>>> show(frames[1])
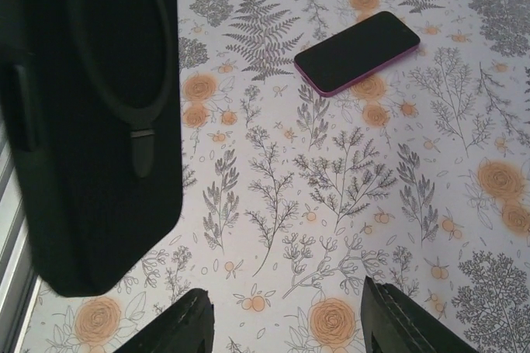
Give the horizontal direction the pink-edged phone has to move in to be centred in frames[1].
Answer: left
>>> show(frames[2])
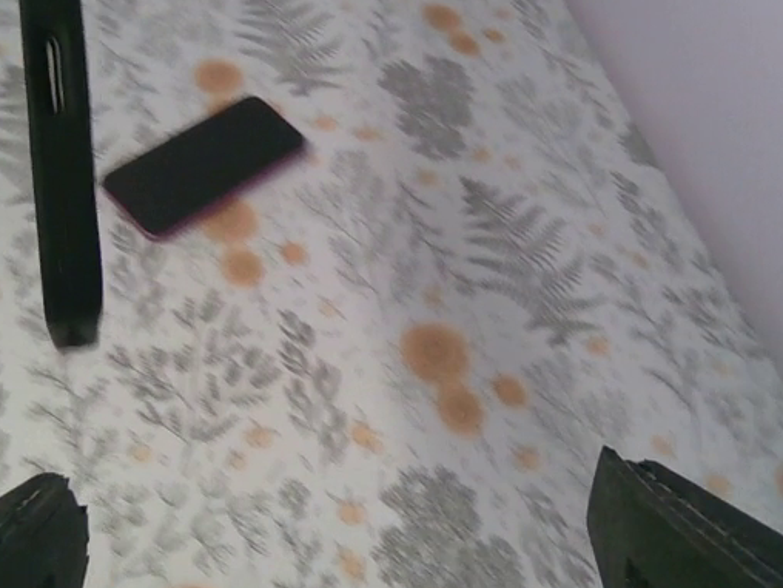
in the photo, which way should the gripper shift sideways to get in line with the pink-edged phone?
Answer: left
